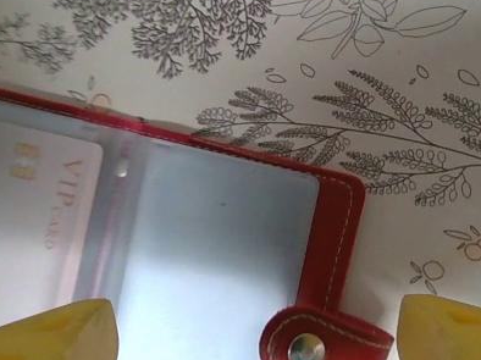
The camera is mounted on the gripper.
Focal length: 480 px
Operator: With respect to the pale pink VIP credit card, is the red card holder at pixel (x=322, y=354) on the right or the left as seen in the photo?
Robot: right
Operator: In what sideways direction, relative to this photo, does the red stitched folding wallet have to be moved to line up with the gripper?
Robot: right
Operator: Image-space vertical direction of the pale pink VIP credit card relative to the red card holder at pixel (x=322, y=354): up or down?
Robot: up
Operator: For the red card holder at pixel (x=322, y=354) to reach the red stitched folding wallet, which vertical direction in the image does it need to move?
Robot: up
